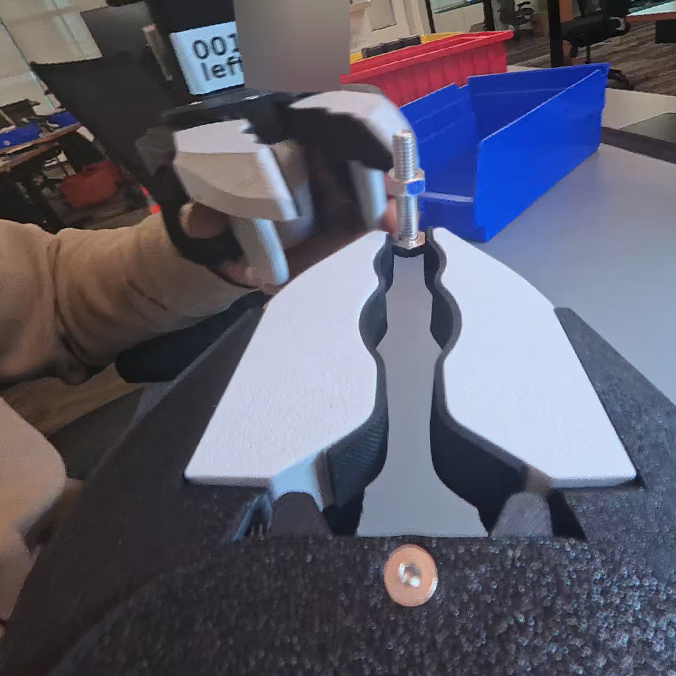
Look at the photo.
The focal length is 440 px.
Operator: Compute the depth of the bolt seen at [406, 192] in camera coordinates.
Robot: 113 millimeters
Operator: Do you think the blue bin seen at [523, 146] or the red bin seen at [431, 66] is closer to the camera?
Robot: the blue bin
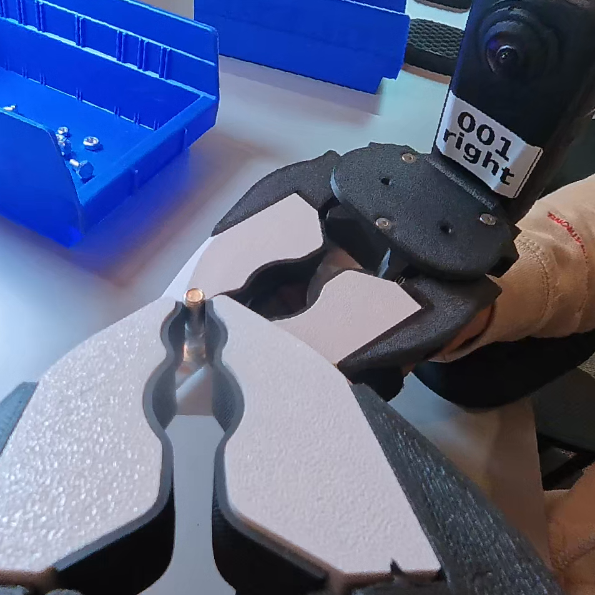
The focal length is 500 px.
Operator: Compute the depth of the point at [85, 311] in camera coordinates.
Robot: 320 millimeters
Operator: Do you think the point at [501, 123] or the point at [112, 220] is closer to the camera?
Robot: the point at [501, 123]
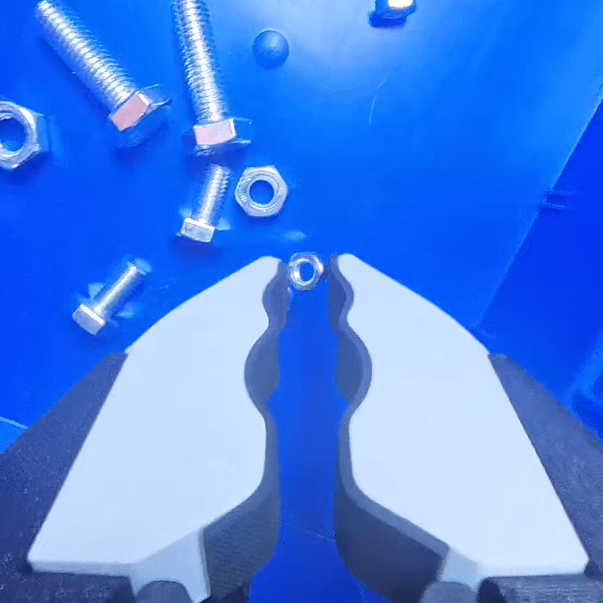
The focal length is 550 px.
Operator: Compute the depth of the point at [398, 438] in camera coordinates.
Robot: 79 millimeters
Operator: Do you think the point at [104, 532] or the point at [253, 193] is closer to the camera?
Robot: the point at [104, 532]
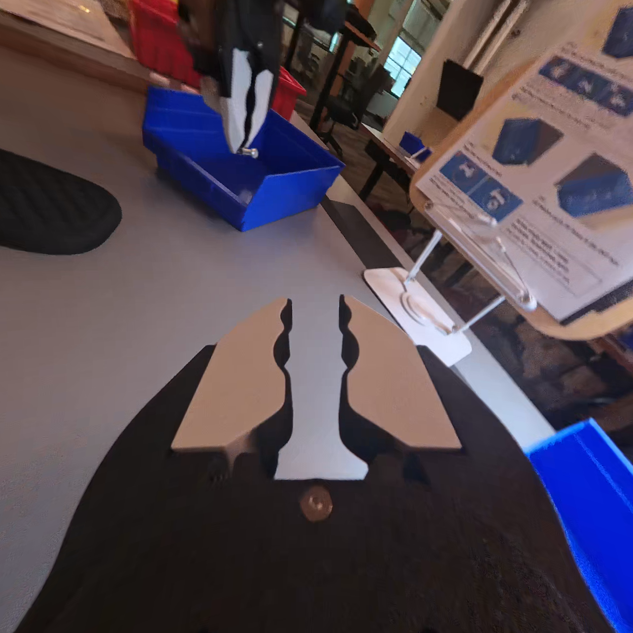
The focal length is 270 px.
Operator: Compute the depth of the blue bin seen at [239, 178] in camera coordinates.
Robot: 530 millimeters
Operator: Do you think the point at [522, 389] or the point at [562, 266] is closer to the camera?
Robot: the point at [562, 266]
